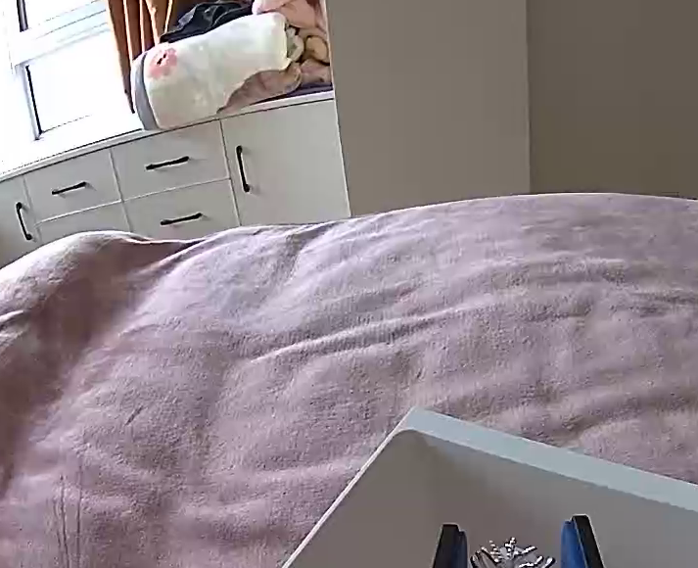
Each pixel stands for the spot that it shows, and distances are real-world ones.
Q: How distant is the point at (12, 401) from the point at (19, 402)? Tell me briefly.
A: Best guess: 7 millimetres.
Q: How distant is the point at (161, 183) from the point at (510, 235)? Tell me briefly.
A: Best guess: 1284 millimetres.
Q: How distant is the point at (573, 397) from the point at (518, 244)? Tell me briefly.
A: Best guess: 237 millimetres.
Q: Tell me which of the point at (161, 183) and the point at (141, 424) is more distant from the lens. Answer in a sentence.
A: The farther one is the point at (161, 183).
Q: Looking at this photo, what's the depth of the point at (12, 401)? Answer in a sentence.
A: It's about 488 millimetres away.
